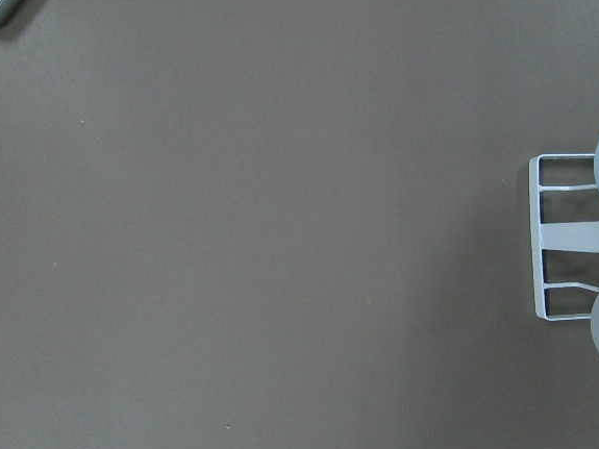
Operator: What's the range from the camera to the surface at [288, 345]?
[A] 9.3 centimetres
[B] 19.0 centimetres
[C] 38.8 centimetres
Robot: [C]
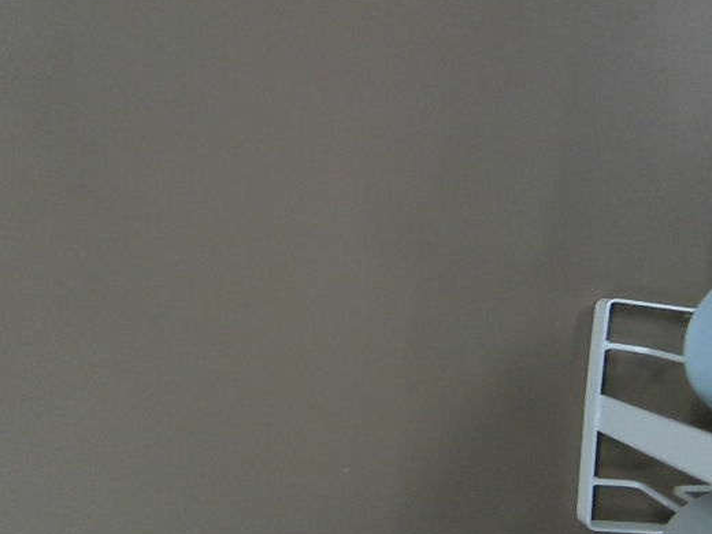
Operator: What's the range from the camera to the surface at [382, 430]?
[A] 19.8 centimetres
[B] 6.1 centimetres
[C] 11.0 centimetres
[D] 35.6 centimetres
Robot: [D]
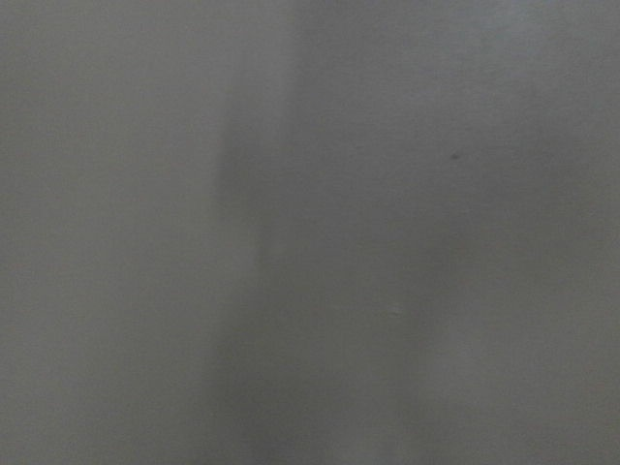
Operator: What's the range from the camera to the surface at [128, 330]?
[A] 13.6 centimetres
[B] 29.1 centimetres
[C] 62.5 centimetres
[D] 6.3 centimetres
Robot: [B]
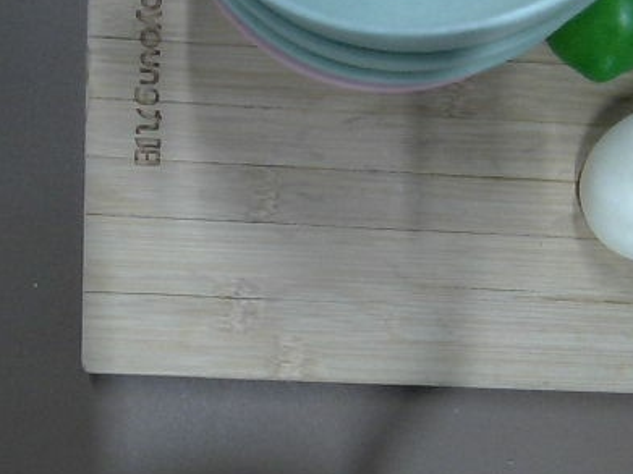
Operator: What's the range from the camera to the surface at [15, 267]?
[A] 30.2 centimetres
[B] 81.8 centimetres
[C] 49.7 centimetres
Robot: [A]
